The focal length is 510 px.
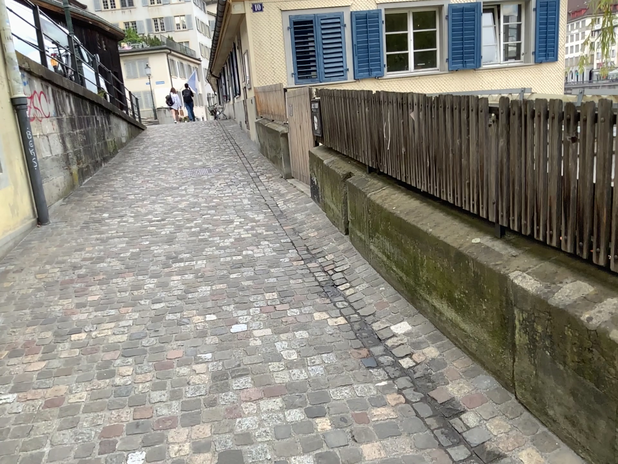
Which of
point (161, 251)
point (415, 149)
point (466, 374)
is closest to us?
point (466, 374)

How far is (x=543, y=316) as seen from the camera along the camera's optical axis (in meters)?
1.93

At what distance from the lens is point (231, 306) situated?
3.41m

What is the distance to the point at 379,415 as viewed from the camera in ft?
7.43

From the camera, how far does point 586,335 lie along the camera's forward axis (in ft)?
5.70

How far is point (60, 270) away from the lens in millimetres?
4242

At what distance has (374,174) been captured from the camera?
4137 mm

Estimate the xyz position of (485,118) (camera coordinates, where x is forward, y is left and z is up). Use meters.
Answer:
(2.38, -0.84, 0.53)

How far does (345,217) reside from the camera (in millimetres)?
4520

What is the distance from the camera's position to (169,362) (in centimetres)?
277

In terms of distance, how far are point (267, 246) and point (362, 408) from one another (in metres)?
2.41

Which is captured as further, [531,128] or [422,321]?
[422,321]

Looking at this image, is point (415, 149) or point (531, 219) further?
point (415, 149)

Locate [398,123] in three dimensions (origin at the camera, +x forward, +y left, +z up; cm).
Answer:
(337, -62, 72)

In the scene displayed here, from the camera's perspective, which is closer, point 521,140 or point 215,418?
point 521,140

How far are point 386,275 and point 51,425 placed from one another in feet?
7.23

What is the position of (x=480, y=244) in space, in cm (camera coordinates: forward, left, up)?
(247, -85, -6)

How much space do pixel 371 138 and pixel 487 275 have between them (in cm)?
187

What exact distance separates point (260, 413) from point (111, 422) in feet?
2.19

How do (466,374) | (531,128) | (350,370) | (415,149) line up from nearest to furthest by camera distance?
(531,128) → (466,374) → (350,370) → (415,149)

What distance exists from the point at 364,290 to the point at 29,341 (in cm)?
212

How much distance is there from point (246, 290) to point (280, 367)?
1068 mm

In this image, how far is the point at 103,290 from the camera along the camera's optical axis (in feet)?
12.5
